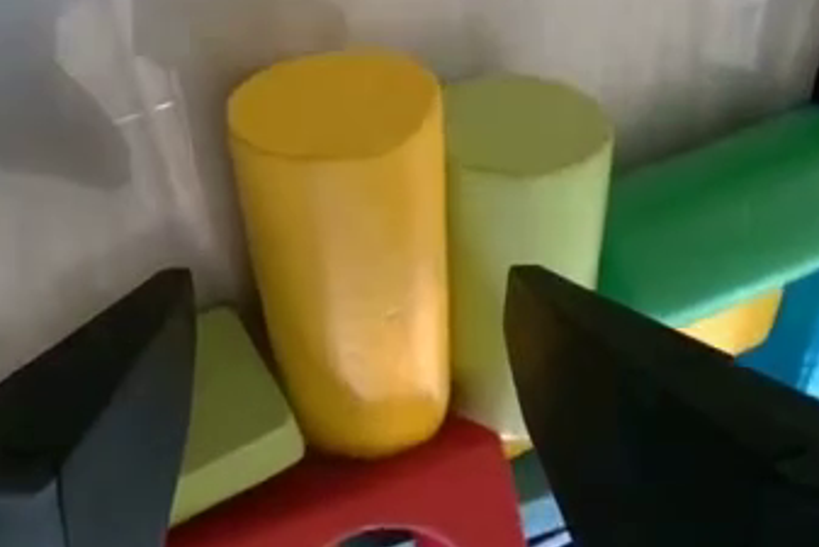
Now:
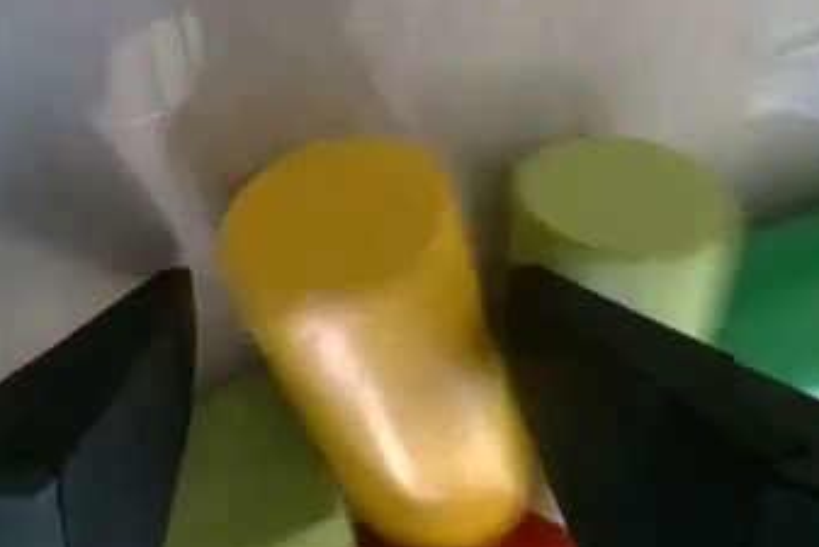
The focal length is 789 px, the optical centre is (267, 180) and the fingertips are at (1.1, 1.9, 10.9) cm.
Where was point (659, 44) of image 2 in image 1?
out of view
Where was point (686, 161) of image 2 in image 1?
[577, 93]
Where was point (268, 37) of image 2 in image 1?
out of view
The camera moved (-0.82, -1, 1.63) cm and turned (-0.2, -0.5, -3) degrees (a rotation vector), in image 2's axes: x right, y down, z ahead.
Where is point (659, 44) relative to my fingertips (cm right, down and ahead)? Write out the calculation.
Same point in image 1: out of view, so can't triangulate
Depth ≈ 12.0 cm
Right of the camera = (x − centre x) × depth / focal length = (659 − 267) × 12.0 / 789 = 6.0 cm
Down from the camera = (y − centre y) × depth / focal length = (44 − 180) × 12.0 / 789 = -2.1 cm
From the fingertips = (right, down, depth) − fingertips = (6.0, -2.1, 12.0) − (1.1, 1.9, 10.9) = (4.9, -4.0, 1.1) cm
Between the fingers? no
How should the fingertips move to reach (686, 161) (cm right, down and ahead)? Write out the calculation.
Same point in image 1: (577, 93)
Lens distortion: small
Corrected for the turn = (577, 93) rotated by (0.2, 0.5, 3) degrees = (589, 106)
Parallax in x = 589 − 686 = -97 px
Pixels from centre = 589 − 267 = 322 px
Depth = (focal length × move right − pixels from centre × move ahead) / parallax = (789 × (-0.82) − 322 × 1.63) / (-97) = (-646.98 − 524.86) / (-97) = -1171.84 / (-97) = 12.1 cm
Right of the camera = (x − centre x) × depth / focal length = (686 − 267) × 12.1 / 789 = 6.4 cm
Down from the camera = (y − centre y) × depth / focal length = (161 − 180) × 12.1 / 789 = -0.3 cm
From the fingertips = (right, down, depth) − fingertips = (6.4, -0.3, 12.1) − (1.1, 1.9, 10.9) = (5.3, -2.2, 1.2) cm
Between the fingers? no
